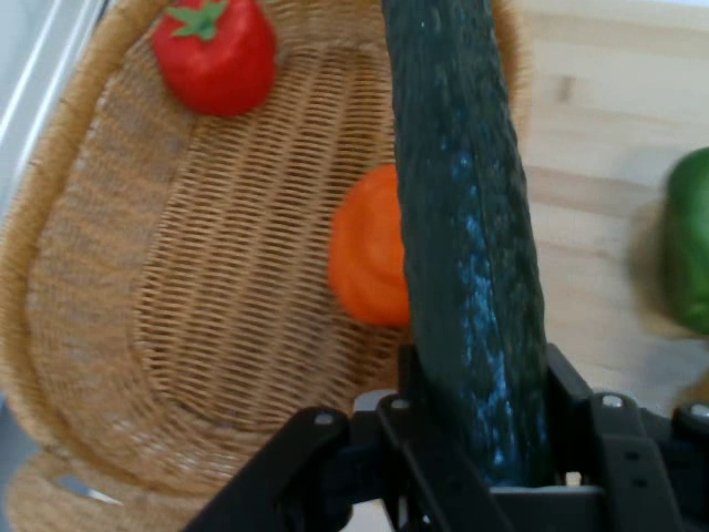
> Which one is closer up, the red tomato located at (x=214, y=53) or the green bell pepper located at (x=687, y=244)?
The green bell pepper is closer.
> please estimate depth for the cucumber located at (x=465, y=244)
Close to 5.9 in.
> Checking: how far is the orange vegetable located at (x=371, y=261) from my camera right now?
The camera is 12.5 in from the orange vegetable located at (x=371, y=261).
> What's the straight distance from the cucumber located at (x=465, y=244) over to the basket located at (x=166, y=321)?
It comes to 11.3 in.
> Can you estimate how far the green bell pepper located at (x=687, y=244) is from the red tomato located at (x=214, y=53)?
About 11.0 in.
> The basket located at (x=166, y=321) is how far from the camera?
Somewhere near 15.7 in.
